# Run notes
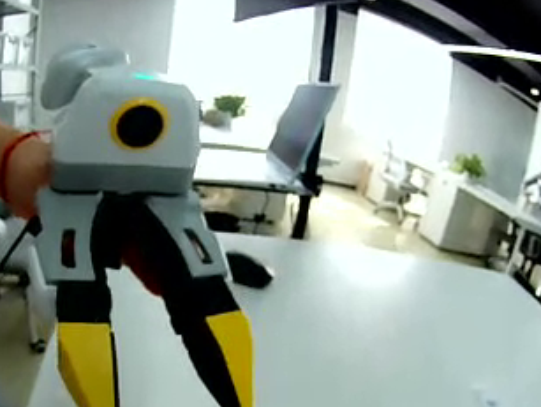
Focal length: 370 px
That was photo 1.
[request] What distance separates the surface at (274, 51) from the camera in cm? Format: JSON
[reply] {"value_cm": 422.0}
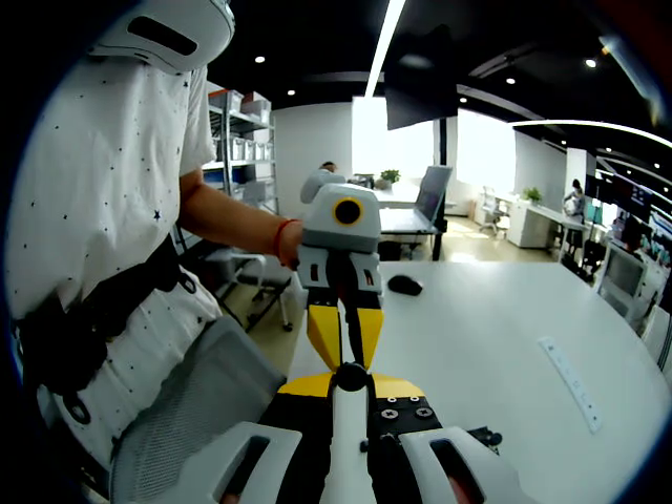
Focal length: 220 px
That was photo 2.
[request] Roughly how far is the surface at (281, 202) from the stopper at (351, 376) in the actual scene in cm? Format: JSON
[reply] {"value_cm": 442.6}
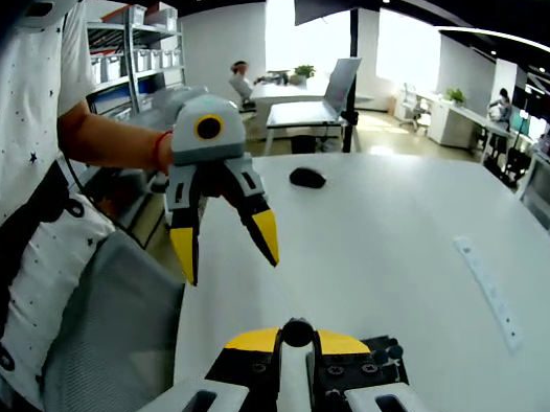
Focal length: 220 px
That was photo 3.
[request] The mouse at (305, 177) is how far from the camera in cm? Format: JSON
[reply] {"value_cm": 57.5}
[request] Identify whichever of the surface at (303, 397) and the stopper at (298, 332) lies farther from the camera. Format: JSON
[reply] {"value": "surface at (303, 397)"}
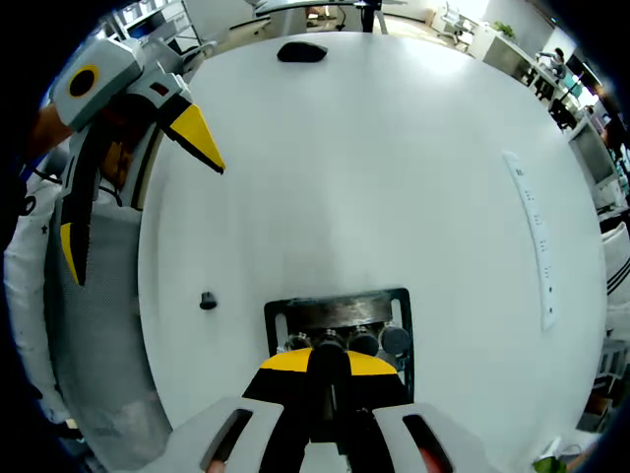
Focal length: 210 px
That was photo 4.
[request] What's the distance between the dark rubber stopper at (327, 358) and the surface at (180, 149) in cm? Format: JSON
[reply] {"value_cm": 33.4}
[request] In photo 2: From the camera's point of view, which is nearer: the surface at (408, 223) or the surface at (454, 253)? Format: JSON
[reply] {"value": "surface at (408, 223)"}
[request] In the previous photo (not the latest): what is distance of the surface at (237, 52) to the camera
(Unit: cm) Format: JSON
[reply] {"value_cm": 328.9}
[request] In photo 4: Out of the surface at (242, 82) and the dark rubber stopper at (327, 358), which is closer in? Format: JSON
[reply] {"value": "dark rubber stopper at (327, 358)"}
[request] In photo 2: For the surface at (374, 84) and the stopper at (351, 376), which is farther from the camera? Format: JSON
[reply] {"value": "surface at (374, 84)"}
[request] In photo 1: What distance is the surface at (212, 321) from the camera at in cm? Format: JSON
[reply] {"value_cm": 15.4}
